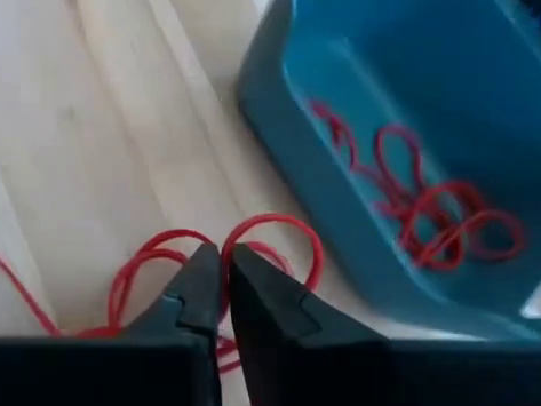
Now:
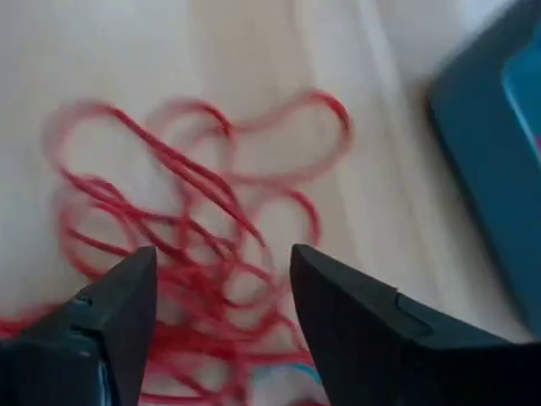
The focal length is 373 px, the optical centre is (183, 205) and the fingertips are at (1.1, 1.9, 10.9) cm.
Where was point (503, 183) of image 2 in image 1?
[314, 173]
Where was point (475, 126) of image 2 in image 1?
[278, 121]
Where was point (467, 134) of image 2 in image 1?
[275, 130]
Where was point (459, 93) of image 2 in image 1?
[258, 89]
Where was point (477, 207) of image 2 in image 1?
[302, 199]
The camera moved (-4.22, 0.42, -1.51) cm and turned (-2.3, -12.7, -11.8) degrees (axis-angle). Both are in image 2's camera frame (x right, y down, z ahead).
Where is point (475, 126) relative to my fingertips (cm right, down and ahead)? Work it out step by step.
In image 1: (278, 121)
Lens distortion: small
With the camera's turn undone = (278, 121) rotated by (2.3, 12.7, 11.8) degrees = (393, 129)
Disparity in x = 393 - 475 = -82 px
Pixels from centre = 393 - 183 = 210 px
Depth = (focal length * move right - pixels from centre * move ahead) / disparity = (373 * (-4.22) - 210 * (-1.51)) / (-82) = (-1574.06 - (-317.1)) / (-82) = -1256.96 / (-82) = 15.3 cm
Right of the camera ~ 12.2 cm
Down from the camera ~ -3.2 cm
From the fingertips = (right, down, depth) - fingertips = (12.2, -3.2, 15.3) - (1.1, 1.9, 10.9) = (11.1, -5.1, 4.4) cm
Would the fingertips close on that exact spot? no
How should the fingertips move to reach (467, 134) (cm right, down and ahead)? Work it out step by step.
In image 1: (275, 130)
Lens distortion: small
With the camera's turn undone = (275, 130) rotated by (2.3, 12.7, 11.8) degrees = (387, 138)
Disparity in x = 387 - 467 = -80 px
Pixels from centre = 387 - 183 = 204 px
Depth = (focal length * move right - pixels from centre * move ahead) / disparity = (373 * (-4.22) - 204 * (-1.51)) / (-80) = (-1574.06 - (-308.04)) / (-80) = -1266.02 / (-80) = 15.8 cm
Right of the camera ~ 12.2 cm
Down from the camera ~ -3.0 cm
From the fingertips = (right, down, depth) - fingertips = (12.2, -3.0, 15.8) - (1.1, 1.9, 10.9) = (11.1, -4.9, 4.9) cm
Would the fingertips close on that exact spot? no
